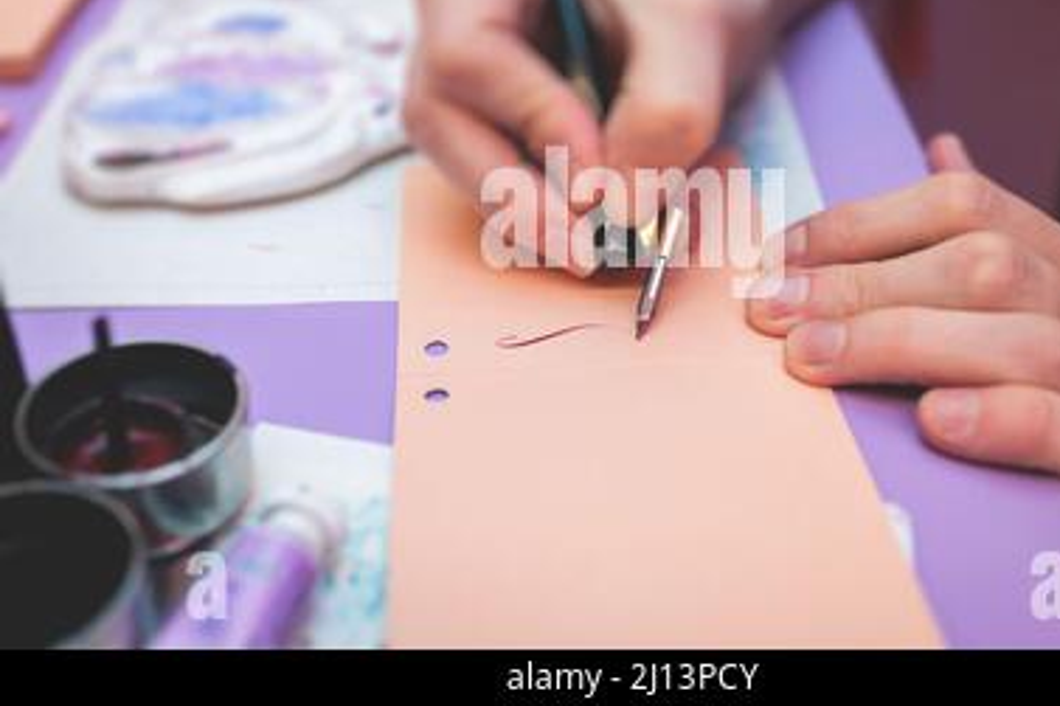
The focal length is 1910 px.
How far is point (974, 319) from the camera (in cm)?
46.5
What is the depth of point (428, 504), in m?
0.436
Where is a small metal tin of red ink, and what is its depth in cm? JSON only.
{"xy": [161, 437], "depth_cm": 42.7}
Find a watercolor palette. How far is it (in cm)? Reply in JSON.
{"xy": [231, 111], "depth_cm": 56.9}
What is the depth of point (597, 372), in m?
0.473
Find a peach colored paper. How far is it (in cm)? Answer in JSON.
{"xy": [619, 471], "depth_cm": 44.4}
